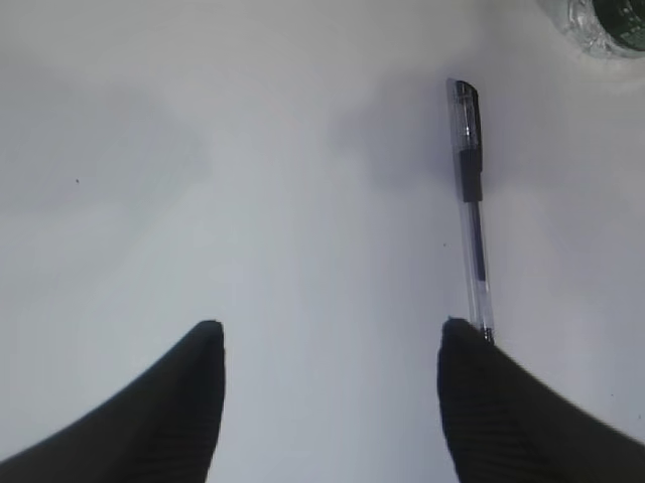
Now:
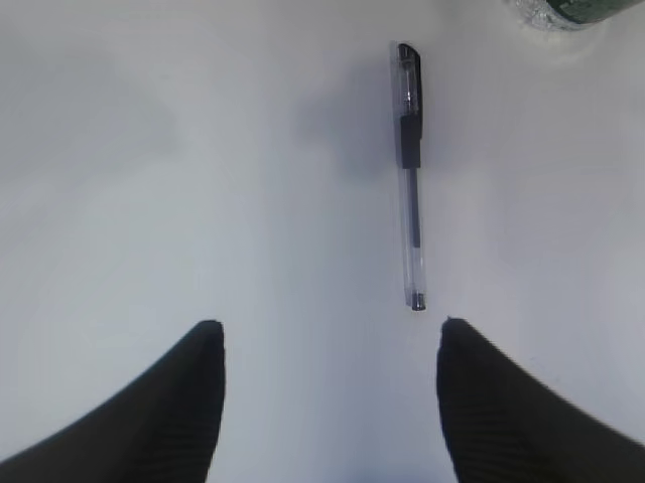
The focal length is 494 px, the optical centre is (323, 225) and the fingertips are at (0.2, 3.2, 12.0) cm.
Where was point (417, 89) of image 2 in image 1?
[475, 124]
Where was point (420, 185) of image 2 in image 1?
[483, 217]
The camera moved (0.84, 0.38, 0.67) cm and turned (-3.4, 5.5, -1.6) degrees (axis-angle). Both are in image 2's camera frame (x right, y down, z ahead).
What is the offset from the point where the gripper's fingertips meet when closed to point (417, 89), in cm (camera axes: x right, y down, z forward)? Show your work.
Same point in image 1: (475, 124)
Lens distortion: small
Corrected for the turn = (475, 124) rotated by (3.4, -5.5, 1.6) degrees = (429, 100)
Disparity in x = 429 - 417 = 12 px
Pixels from centre = 429 - 323 = 106 px
Depth = (focal length * move right - pixels from centre * move ahead) / disparity = (494 * 0.84 - 106 * 0.67) / 12 = (414.96 - 71.02) / 12 = 343.94 / 12 = 28.7 cm
Right of the camera = (x - centre x) * depth / focal length = (417 - 323) * 28.7 / 494 = 5.5 cm
Down from the camera = (y - centre y) * depth / focal length = (89 - 225) * 28.7 / 494 = -7.9 cm
From the fingertips = (right, down, depth) - fingertips = (5.5, -7.9, 28.7) - (0.2, 3.2, 12.0) = (5.3, -11.1, 16.7) cm
Between the fingers? no
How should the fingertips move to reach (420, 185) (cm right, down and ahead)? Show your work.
Same point in image 1: (483, 217)
Lens distortion: small, but there's too little parallax to triangulate reliably
Depth ≈ 28.9 cm
Right of the camera = (x - centre x) * depth / focal length = (420 - 323) * 28.9 / 494 = 5.7 cm
Down from the camera = (y - centre y) * depth / focal length = (185 - 225) * 28.9 / 494 = -2.3 cm
From the fingertips = (right, down, depth) - fingertips = (5.7, -2.3, 28.9) - (0.2, 3.2, 12.0) = (5.5, -5.5, 16.9) cm
Between the fingers? no
